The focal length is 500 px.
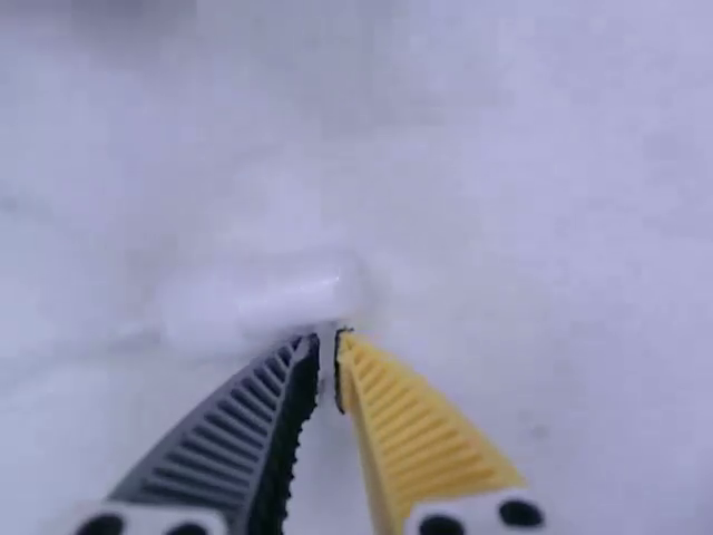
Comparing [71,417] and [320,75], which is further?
[71,417]

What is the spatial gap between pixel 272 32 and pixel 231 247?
0.059m

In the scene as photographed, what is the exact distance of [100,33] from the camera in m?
0.127

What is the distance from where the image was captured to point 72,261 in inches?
6.12

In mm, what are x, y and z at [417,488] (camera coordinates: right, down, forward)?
(10, 38, 88)

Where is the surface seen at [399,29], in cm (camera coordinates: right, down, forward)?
(0.9, -5.5, 11.7)

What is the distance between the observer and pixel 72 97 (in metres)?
0.135

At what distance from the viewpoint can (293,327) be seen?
149mm

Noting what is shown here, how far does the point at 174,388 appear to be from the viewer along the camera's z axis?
0.557 feet

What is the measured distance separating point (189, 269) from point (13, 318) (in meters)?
0.069

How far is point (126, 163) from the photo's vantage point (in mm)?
140

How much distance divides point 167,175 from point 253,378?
0.216 feet

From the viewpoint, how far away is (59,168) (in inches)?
5.66

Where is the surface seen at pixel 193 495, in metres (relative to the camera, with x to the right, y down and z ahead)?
(-0.027, 0.037, 0.082)

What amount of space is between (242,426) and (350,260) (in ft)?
0.192

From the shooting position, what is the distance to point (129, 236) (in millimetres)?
149

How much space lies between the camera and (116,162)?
14.0cm

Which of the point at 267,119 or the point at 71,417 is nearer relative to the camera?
the point at 267,119

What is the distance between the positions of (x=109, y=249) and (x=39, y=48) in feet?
0.185

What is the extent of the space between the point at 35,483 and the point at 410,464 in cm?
18.4

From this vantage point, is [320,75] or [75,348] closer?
[320,75]
